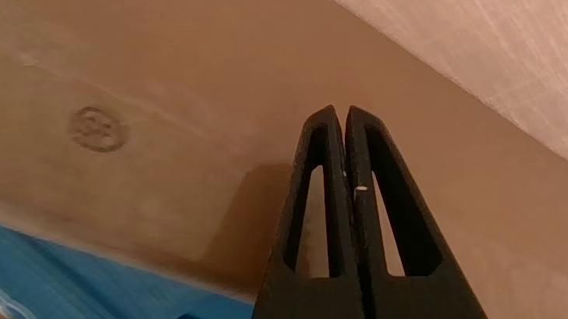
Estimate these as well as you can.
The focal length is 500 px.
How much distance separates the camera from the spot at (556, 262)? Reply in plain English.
About 7.5 inches.

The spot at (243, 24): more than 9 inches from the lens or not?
No

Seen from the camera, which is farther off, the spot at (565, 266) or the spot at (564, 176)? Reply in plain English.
The spot at (564, 176) is the farther one.

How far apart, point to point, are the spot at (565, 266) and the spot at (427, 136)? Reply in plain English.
About 2.9 inches apart.

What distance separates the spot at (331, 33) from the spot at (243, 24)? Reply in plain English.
Best guess: 1.6 inches.

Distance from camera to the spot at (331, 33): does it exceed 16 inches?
No

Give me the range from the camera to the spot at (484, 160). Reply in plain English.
7.8 inches from the camera.

